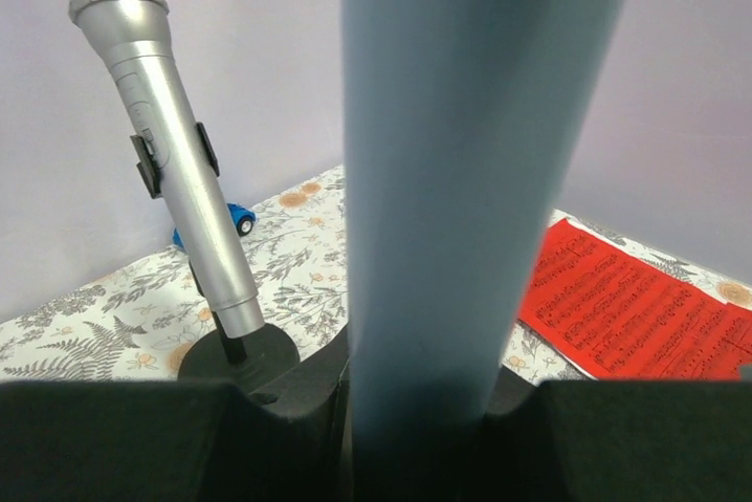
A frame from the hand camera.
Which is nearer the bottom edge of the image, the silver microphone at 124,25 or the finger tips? The finger tips.
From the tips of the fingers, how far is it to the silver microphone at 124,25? Approx. 23.0 cm.
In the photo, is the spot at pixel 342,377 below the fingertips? Yes.
